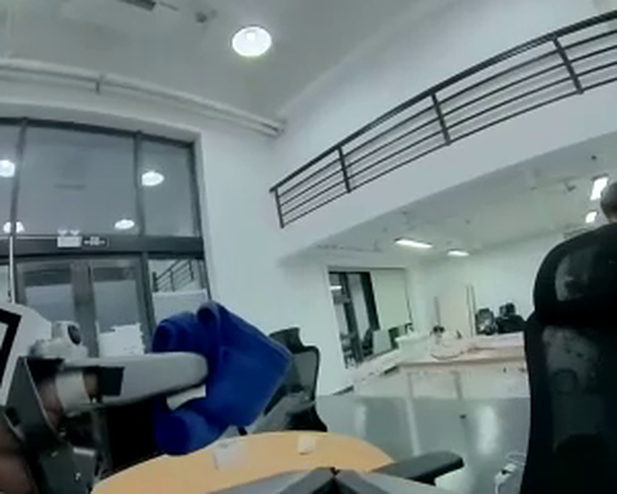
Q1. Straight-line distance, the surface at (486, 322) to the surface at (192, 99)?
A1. Close to 7.266 metres.

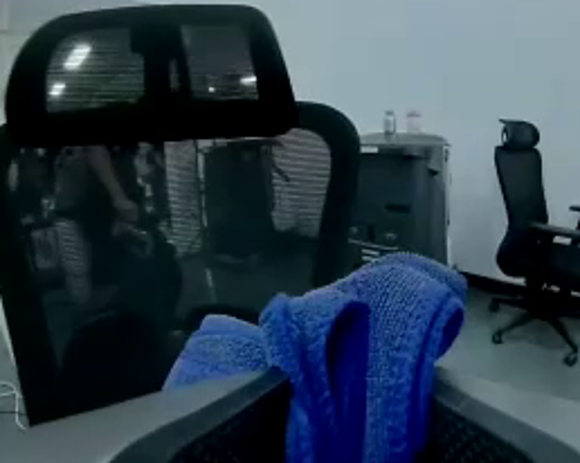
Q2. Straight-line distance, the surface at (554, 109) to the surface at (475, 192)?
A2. Close to 0.720 metres.

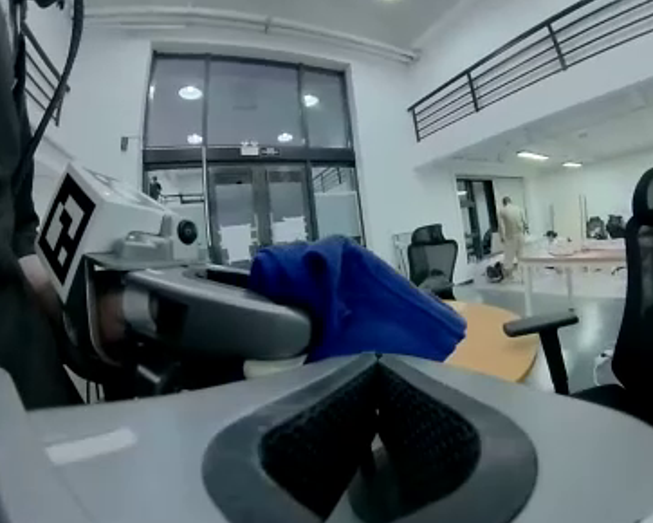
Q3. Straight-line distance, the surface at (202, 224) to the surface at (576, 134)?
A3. Close to 6.241 metres.

